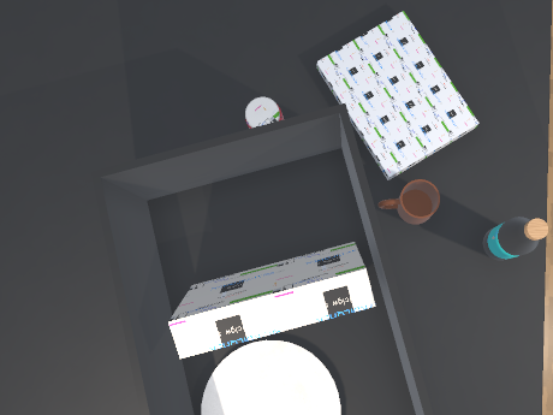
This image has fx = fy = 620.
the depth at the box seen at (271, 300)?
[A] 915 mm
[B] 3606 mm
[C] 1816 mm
A

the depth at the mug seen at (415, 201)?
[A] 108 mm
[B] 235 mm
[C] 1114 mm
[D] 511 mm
C

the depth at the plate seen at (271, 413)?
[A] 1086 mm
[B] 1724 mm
A

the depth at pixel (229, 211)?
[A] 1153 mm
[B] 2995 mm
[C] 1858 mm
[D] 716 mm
A

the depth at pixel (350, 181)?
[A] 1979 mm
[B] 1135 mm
B

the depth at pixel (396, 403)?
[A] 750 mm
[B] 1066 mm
B

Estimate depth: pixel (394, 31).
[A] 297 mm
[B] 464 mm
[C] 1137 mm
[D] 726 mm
C

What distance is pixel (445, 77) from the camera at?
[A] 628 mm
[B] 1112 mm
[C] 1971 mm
B

